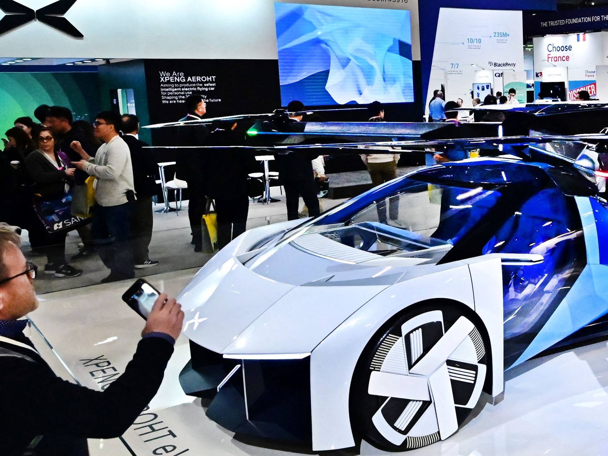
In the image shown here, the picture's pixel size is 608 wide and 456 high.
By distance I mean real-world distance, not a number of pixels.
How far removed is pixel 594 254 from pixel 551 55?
19.1 meters

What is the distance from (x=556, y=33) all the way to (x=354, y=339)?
20.4m

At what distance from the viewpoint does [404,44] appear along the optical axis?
50.0ft

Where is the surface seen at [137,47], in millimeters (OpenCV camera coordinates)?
(-2332, -2532, 11843)

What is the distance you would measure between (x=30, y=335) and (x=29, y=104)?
11.2m

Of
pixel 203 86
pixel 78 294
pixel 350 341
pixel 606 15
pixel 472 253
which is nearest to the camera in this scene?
pixel 350 341

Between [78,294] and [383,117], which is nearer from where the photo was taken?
[78,294]

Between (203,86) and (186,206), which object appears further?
(203,86)

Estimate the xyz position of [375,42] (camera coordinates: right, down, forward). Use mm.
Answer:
(1298, -3307, 14773)

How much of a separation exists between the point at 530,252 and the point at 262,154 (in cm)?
479

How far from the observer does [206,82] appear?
12.7 m

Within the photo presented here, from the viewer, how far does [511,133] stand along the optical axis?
13.4 ft

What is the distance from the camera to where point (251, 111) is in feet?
43.3

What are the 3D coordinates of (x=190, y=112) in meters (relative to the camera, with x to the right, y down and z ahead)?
(-1.49, -1.51, 11.00)

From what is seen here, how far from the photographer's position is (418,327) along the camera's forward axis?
3.22m

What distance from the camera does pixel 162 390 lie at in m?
4.11

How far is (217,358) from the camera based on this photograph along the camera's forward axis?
11.3 ft

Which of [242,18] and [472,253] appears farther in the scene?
[242,18]

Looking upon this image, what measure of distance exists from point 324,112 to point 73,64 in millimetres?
8825

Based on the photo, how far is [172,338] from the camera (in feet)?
5.73

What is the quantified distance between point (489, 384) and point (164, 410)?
1.55 meters

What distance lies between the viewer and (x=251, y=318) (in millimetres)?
3294

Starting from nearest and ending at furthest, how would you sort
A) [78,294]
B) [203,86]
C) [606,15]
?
[78,294] < [203,86] < [606,15]
